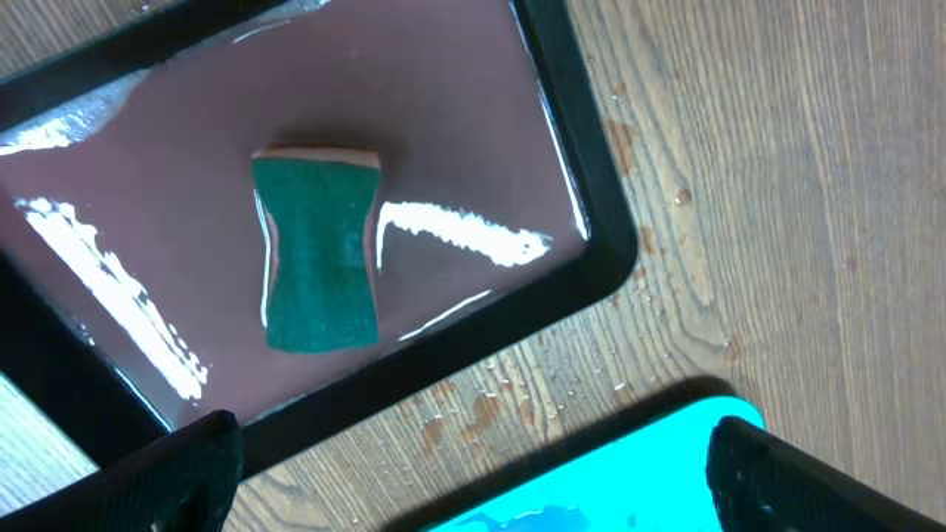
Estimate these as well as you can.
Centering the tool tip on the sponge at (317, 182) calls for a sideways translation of 6.6 cm to the left.
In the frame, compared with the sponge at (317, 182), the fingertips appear lower.
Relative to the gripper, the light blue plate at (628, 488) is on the right.
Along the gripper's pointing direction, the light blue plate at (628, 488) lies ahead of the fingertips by 16.4 cm.
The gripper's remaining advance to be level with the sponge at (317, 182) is 12.4 cm.
